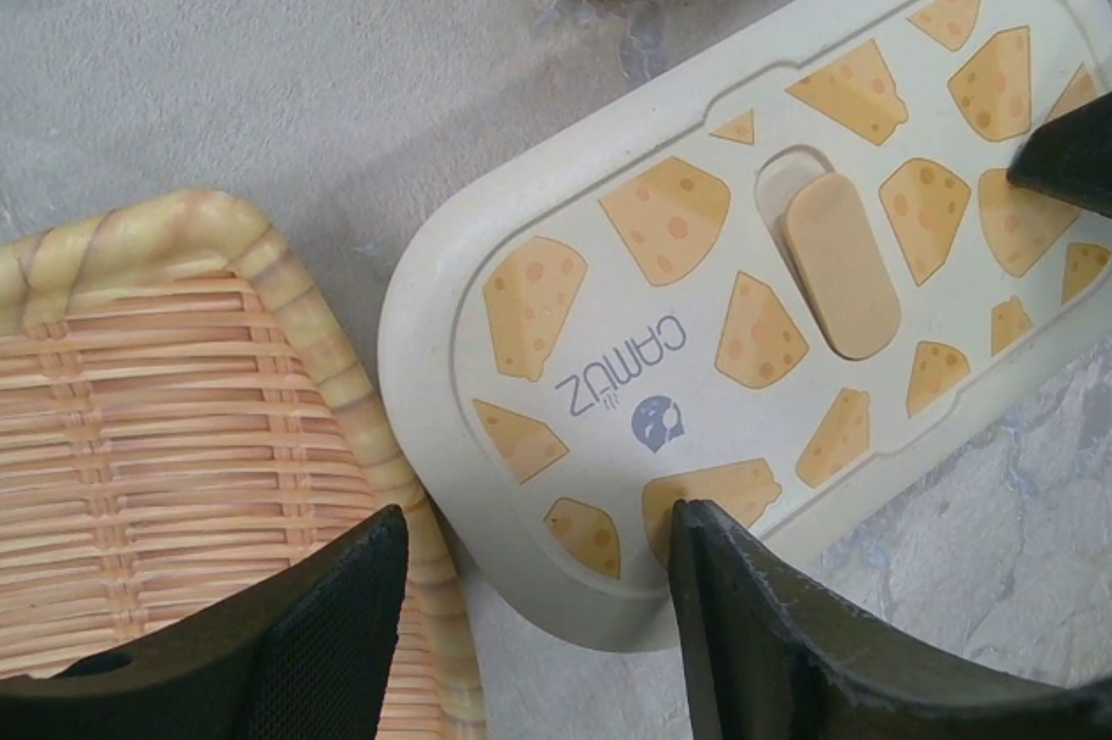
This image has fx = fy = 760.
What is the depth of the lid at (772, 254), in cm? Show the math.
Actual size ≈ 9.9 cm
Edges: (666, 75), (908, 482)
Size in pixels = √((908 - 666)² + (482 - 75)²) = 474 px
Depth = focal length · actual size / size in pixels = 760 · 9.9 / 474 = 15.9 cm
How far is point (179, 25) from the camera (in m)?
0.166
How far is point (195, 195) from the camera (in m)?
0.129
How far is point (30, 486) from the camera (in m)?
0.151
